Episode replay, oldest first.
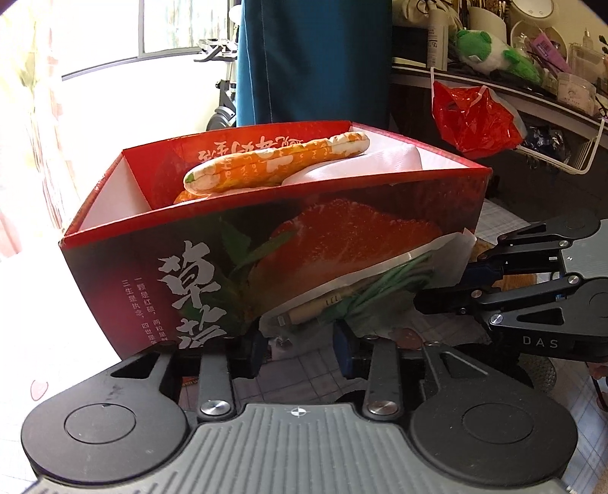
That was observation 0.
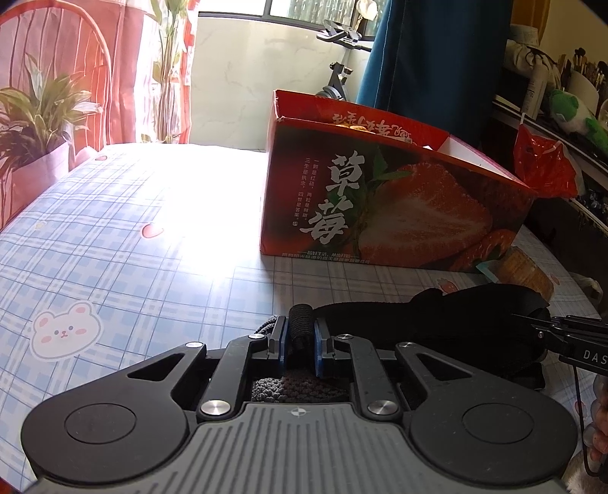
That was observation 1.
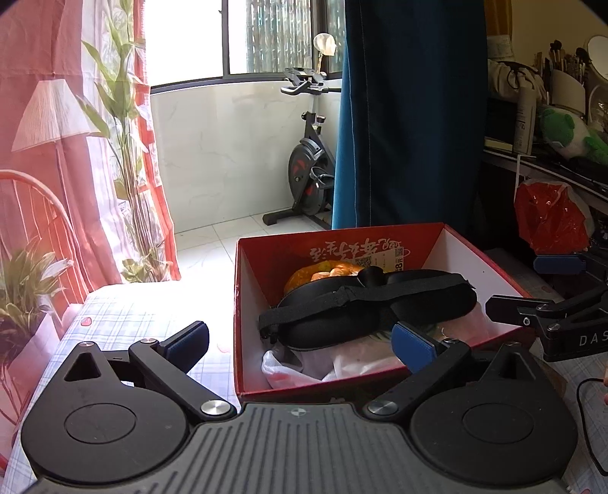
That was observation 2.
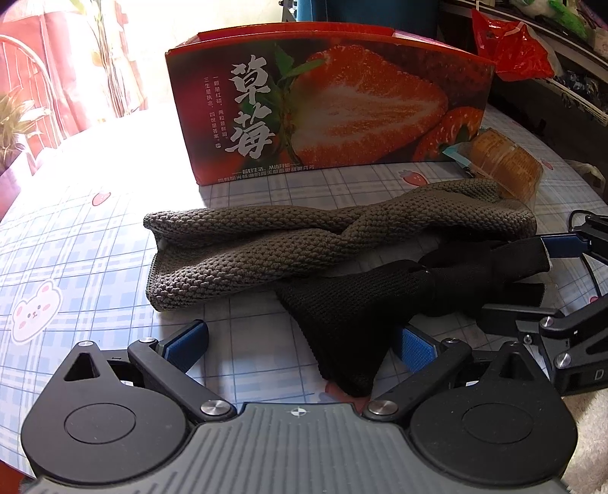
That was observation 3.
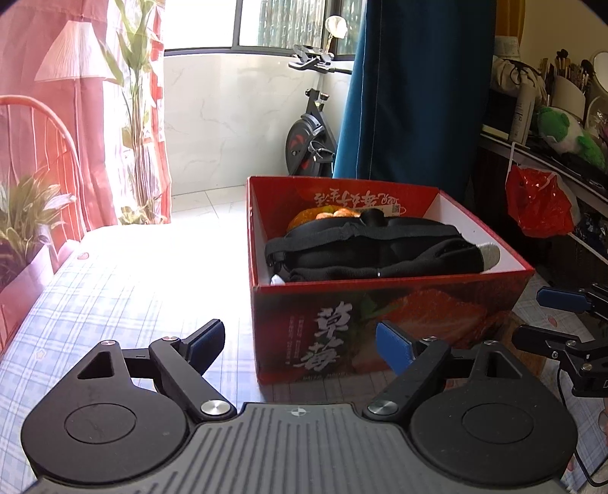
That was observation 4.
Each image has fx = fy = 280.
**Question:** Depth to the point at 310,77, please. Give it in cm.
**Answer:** 182.6

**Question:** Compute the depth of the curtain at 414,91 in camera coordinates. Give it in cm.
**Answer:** 43.7

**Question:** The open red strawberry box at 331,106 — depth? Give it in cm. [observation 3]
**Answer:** 21.3

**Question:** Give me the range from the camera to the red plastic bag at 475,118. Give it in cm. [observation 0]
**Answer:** 35.9

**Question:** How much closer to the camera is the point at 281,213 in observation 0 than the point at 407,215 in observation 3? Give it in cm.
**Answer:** 3.7

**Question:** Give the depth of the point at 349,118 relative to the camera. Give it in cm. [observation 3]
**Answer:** 22.4

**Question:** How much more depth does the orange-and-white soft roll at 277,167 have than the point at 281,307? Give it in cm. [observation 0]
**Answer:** 6.7

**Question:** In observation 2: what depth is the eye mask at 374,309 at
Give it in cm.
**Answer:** 27.0

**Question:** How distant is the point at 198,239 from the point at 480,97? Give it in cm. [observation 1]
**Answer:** 61.6

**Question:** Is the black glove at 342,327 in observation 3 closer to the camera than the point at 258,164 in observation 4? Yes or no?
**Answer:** yes

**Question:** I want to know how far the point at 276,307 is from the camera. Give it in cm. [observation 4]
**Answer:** 20.0

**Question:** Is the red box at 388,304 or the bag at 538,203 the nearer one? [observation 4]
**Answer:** red box

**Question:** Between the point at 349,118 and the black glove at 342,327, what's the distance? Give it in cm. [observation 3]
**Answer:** 18.2

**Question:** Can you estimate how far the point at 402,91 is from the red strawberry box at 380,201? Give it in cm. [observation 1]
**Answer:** 40.8

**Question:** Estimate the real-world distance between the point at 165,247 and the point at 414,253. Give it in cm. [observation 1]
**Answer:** 25.3

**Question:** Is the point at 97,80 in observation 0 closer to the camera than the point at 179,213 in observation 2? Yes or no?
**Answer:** yes

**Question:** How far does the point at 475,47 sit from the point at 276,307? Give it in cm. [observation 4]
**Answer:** 57.9

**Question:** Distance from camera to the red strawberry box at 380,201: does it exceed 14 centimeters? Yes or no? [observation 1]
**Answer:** yes

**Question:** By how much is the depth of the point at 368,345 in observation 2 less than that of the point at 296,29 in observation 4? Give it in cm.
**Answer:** 145.8

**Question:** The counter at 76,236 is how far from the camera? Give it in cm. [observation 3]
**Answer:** 21.2

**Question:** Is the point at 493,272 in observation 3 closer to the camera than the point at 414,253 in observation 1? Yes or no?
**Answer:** yes

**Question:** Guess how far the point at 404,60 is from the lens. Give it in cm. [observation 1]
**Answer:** 44.3

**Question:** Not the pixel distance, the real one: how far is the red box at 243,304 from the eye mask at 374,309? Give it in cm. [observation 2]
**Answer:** 12.8

